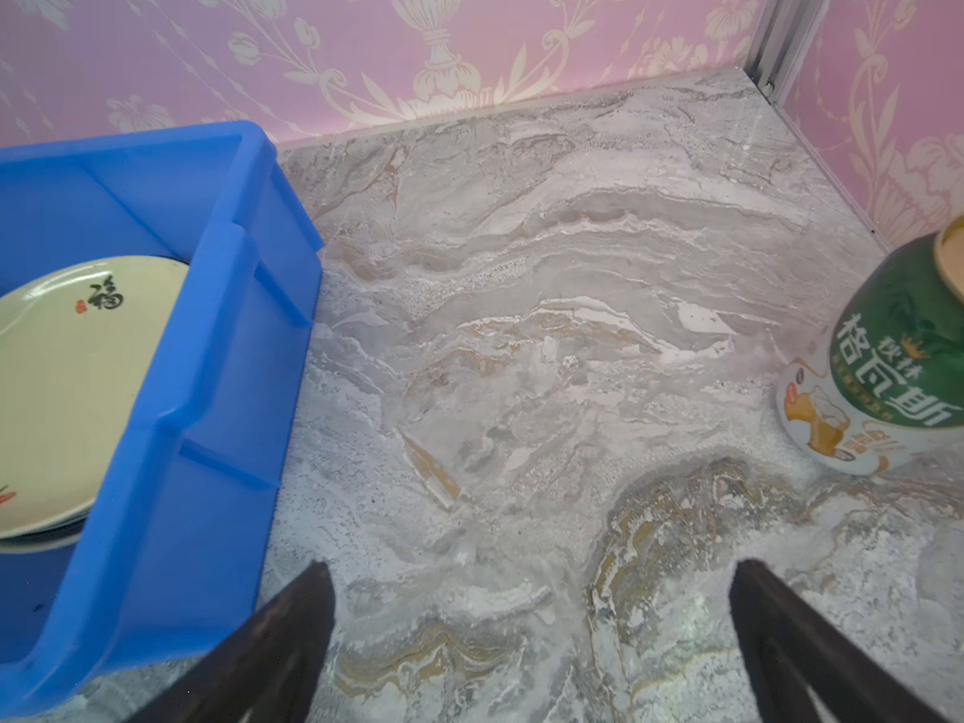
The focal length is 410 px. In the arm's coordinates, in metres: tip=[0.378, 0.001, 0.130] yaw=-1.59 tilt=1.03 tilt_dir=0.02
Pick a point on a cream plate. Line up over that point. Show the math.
Cream plate: at (51, 355)
Going straight down, the gripper lands at: (543, 604)
Offset right in the picture ≈ -0.283 m
Offset up in the picture ≈ 0.120 m
Picture right, in the arm's axes = (cos(yaw), sin(yaw)) = (cos(-1.59), sin(-1.59)) = (-0.019, -1.000)
Picture up, in the arm's axes = (-sin(yaw), cos(yaw)) = (1.000, -0.019)
Move = offset right × picture right + offset up × picture up = -0.283 × (-0.019, -1.000) + 0.120 × (1.000, -0.019) = (0.125, 0.281) m
Goal = tip + move = (0.378, 0.001) + (0.125, 0.281) = (0.503, 0.282) m
Length of the move = √(0.125² + 0.281²) = 0.308 m
Lined up already (within 0.02 m)? 0.308 ≥ 0.02, so no
